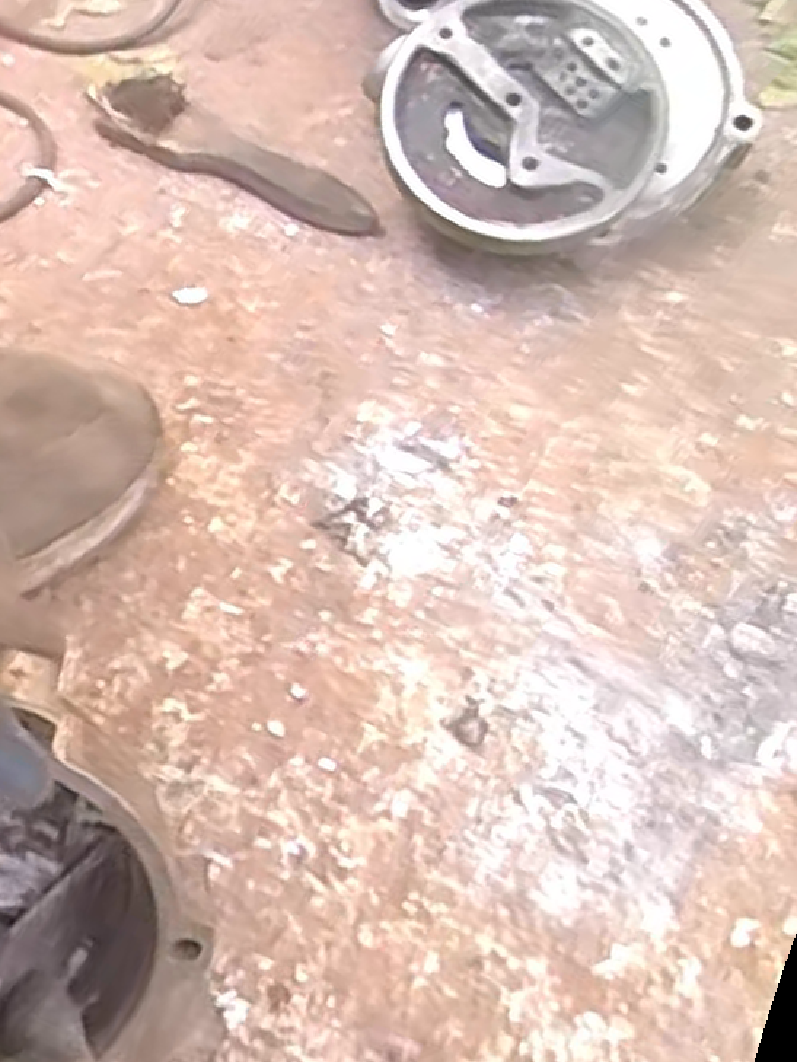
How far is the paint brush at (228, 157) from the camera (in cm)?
65.9
